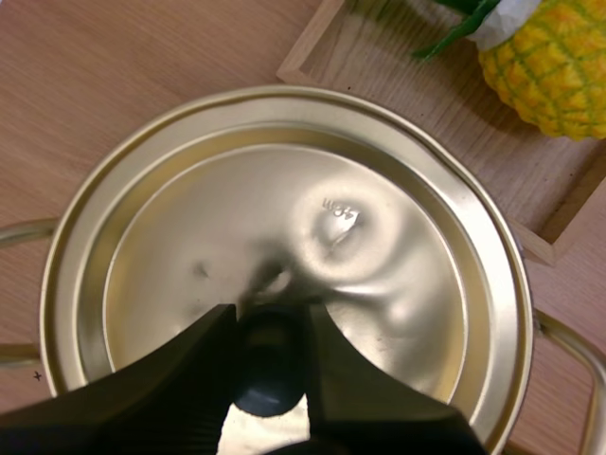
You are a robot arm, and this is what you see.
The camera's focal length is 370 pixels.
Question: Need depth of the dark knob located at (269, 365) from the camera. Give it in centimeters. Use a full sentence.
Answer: The dark knob located at (269, 365) is at a depth of 10.9 cm.

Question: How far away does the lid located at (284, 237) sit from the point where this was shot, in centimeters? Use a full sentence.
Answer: The camera is separated from the lid located at (284, 237) by 13.0 cm.

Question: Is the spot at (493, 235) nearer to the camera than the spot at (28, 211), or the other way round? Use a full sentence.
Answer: Out of the spot at (28, 211) and the spot at (493, 235), closest to the camera is the spot at (493, 235).

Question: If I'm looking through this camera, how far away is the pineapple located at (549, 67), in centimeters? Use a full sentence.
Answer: Along the camera's viewing axis, the pineapple located at (549, 67) is 13.4 cm out.

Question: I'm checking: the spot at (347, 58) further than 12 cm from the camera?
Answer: yes

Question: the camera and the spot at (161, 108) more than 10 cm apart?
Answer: yes

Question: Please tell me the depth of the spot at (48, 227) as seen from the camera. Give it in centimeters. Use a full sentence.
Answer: Measured from the camera, the spot at (48, 227) is 12.3 cm away.

